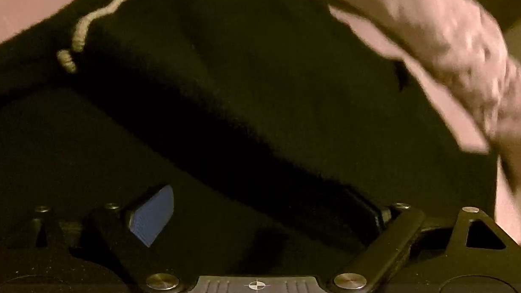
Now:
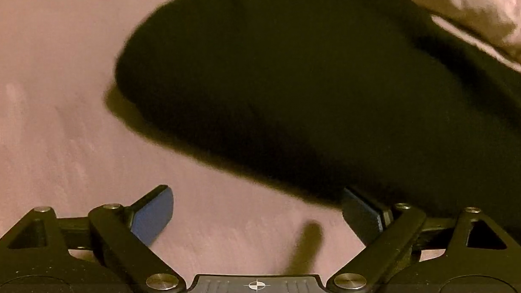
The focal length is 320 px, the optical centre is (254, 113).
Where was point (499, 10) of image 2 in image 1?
[437, 29]
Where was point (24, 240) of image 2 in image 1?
on the gripper
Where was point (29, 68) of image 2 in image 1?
out of view
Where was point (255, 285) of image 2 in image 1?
on the gripper
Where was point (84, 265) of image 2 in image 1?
on the gripper
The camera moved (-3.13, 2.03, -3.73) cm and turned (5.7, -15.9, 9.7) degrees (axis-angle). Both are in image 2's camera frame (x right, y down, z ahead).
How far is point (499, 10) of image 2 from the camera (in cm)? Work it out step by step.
In image 1: (437, 29)
Lens distortion: too large to triangulate
Depth by eye ~ 40.5 cm
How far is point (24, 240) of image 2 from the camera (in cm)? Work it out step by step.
In image 1: it moves with the camera, so can't triangulate
Depth by eye ~ 7.1 cm
